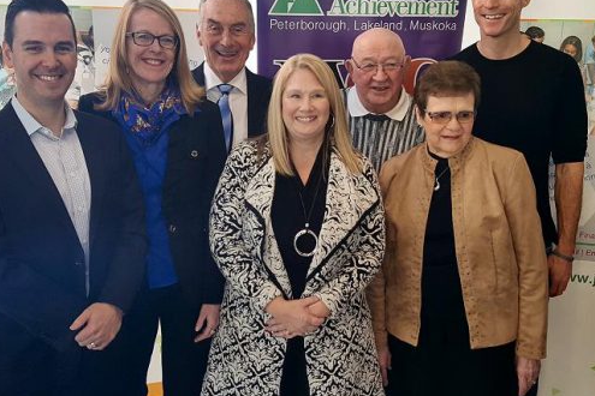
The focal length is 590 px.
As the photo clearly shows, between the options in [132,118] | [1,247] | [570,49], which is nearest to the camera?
[1,247]

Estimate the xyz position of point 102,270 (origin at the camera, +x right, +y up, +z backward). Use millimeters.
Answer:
(-606, -227, -1861)

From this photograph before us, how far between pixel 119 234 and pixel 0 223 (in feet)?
1.14

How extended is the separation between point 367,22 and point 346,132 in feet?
2.83

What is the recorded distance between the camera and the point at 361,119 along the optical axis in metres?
2.26

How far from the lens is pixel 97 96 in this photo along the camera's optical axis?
2.02 metres

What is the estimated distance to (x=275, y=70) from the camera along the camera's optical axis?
8.60 feet

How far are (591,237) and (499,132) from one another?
777mm

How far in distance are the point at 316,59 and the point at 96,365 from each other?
1.19m

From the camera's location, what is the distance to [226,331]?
6.28ft

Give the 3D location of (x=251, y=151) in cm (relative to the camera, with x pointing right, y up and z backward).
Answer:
(-14, 15, -186)

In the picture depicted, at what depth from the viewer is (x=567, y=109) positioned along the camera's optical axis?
209 centimetres

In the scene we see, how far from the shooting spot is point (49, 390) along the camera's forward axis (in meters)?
1.79

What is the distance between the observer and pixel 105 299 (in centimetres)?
184

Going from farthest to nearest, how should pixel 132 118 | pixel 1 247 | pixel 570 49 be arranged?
pixel 570 49, pixel 132 118, pixel 1 247

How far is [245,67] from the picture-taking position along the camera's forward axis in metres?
2.31

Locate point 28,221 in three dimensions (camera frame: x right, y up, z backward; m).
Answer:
(-0.74, -0.07, -1.67)

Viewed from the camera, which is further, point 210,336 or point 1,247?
point 210,336

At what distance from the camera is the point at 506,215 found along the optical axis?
177cm

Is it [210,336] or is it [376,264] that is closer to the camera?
[376,264]

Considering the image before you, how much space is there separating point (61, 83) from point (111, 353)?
2.83 ft

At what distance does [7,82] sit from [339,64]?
1462 mm

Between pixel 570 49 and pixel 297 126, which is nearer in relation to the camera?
pixel 297 126
